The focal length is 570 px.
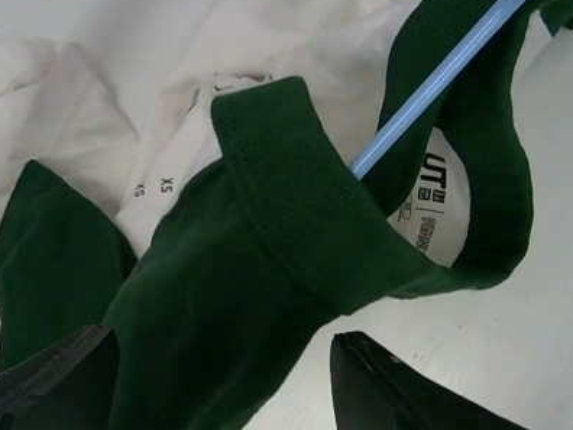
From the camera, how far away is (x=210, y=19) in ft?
1.276

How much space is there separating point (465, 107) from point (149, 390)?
0.387 feet

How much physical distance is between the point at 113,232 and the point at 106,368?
0.705 ft

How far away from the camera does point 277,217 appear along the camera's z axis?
134 millimetres

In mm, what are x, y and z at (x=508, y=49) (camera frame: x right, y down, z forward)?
(54, -40, 148)

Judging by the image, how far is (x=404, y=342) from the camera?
38.7 centimetres

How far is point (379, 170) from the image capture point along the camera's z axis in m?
0.144

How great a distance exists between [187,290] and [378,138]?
6.2 cm

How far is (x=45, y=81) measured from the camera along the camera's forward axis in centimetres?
38.1

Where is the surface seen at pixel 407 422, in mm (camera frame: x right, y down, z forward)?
(18, 31, 82)

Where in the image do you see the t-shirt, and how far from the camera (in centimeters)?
(220, 284), 14.5 centimeters

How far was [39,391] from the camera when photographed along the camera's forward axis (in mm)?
92

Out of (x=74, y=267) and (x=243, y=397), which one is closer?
(x=243, y=397)

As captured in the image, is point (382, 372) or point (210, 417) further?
point (210, 417)

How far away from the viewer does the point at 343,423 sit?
13.0 centimetres

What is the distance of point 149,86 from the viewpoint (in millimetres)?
388

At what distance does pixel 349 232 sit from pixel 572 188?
32.2 cm

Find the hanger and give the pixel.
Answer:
[468, 42]

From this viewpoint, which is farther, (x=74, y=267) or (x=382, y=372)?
(x=74, y=267)
